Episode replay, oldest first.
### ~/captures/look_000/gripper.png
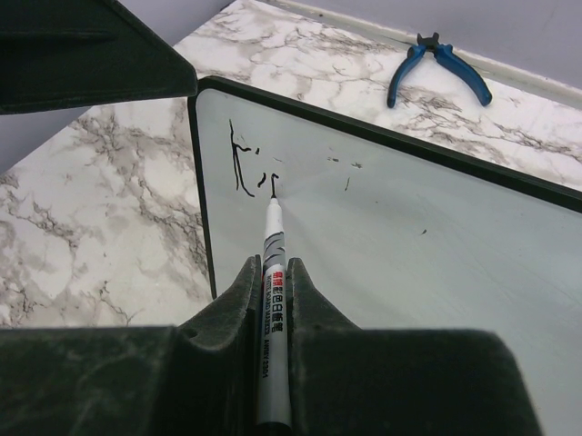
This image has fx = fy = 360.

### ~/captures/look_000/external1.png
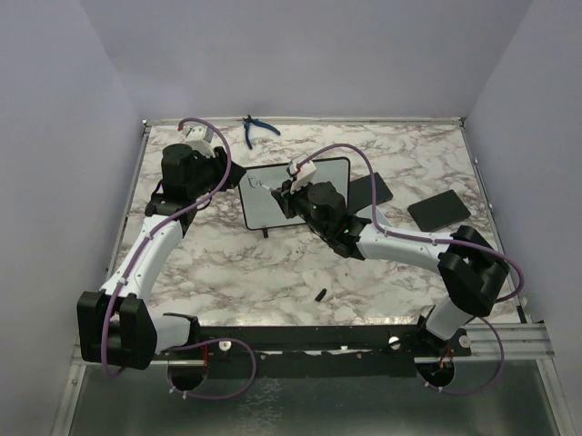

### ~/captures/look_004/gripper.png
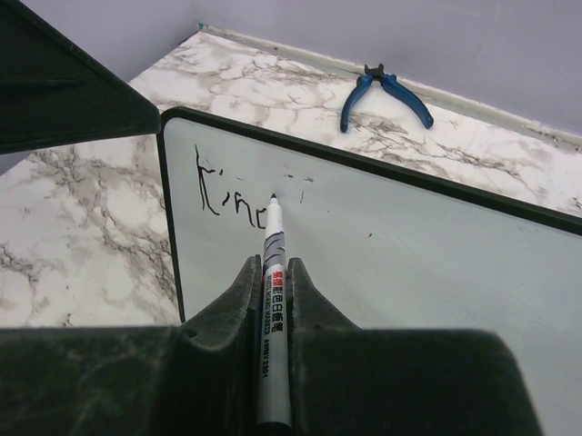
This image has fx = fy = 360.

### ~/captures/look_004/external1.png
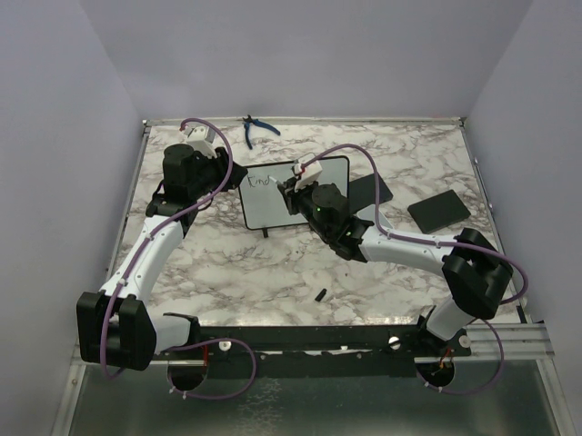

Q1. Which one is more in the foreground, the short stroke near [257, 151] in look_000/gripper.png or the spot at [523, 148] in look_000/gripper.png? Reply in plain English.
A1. Should be the short stroke near [257, 151] in look_000/gripper.png.

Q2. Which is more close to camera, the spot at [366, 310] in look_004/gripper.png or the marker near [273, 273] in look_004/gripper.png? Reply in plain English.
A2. The marker near [273, 273] in look_004/gripper.png is nearer the lens.

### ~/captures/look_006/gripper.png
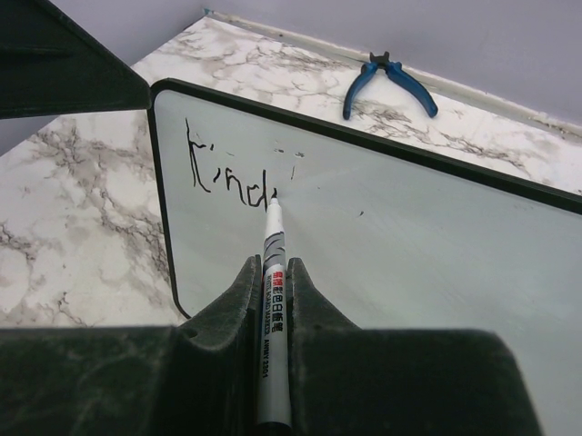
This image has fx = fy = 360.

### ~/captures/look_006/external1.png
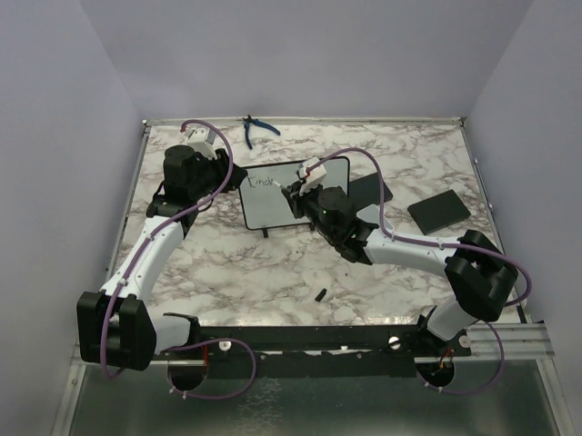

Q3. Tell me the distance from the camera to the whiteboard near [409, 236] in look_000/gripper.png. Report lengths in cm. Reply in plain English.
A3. Estimated at 17 cm.

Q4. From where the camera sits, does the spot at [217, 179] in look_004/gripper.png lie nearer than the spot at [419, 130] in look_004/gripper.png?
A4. Yes

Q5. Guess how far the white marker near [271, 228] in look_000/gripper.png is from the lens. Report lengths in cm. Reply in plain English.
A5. Around 17 cm.

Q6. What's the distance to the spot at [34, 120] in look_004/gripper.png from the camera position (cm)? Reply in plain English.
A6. Roughly 14 cm from the viewpoint.

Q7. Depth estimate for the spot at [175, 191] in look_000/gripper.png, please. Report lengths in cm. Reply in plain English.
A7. Roughly 41 cm from the viewpoint.

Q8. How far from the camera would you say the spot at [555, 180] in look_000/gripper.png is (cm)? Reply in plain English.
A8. It's 37 cm away.

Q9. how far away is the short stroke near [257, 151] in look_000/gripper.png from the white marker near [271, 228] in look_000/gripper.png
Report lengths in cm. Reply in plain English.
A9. Around 5 cm.

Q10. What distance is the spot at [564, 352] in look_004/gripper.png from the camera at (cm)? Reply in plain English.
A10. 18 cm.

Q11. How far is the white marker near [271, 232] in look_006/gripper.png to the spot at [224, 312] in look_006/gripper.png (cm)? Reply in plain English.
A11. Somewhere around 8 cm.

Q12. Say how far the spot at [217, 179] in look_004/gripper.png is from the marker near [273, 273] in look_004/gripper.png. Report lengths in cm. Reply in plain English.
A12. Around 10 cm.

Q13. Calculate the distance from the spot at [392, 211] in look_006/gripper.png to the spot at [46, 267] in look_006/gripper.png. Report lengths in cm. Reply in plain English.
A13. Just about 38 cm.

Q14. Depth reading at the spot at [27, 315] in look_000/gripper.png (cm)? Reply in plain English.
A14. Approximately 36 cm.

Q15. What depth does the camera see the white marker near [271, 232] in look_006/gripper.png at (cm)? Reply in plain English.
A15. The depth is 16 cm.

